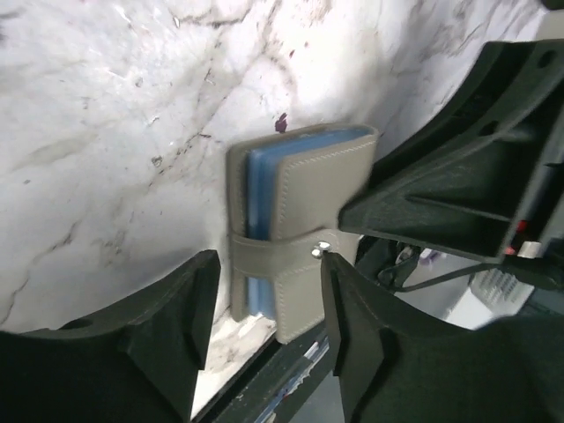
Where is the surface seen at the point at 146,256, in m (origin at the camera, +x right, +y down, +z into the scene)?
(-0.055, 0.016, 0.138)

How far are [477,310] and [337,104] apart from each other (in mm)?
981

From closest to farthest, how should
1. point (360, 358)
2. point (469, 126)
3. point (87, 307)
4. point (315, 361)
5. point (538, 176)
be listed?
point (360, 358), point (87, 307), point (538, 176), point (469, 126), point (315, 361)

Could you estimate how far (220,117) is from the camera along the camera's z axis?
0.439 feet

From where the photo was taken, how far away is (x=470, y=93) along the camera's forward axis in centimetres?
18.2

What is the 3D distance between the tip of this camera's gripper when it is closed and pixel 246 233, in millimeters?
20

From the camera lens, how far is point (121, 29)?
0.10m

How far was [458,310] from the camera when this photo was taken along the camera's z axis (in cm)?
91.1

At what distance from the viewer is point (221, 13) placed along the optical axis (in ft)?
0.38

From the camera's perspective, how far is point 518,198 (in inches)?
6.26

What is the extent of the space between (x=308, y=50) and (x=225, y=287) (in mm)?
121

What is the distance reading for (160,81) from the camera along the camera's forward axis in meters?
0.11

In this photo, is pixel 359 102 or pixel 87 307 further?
pixel 359 102

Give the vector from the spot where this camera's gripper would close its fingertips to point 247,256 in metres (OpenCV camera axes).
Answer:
(-0.011, 0.000, 0.010)

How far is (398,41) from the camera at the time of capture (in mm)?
195

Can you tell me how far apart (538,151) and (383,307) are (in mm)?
120

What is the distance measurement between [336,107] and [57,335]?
0.16 metres

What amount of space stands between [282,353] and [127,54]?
237 mm

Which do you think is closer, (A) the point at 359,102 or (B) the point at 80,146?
(B) the point at 80,146

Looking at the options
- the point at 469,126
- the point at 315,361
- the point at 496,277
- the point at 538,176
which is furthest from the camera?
the point at 496,277

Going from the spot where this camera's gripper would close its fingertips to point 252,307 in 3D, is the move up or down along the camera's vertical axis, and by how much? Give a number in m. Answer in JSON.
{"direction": "down", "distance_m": 0.030}

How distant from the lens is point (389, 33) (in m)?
0.19

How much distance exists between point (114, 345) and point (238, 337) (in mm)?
158

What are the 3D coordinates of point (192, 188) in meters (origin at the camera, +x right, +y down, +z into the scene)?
(-0.037, -0.011, 0.139)

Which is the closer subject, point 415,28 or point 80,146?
point 80,146

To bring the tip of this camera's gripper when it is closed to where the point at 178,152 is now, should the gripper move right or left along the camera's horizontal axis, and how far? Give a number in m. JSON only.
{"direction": "left", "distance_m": 0.033}

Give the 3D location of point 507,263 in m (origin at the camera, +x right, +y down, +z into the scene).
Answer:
(0.199, 0.042, 0.306)
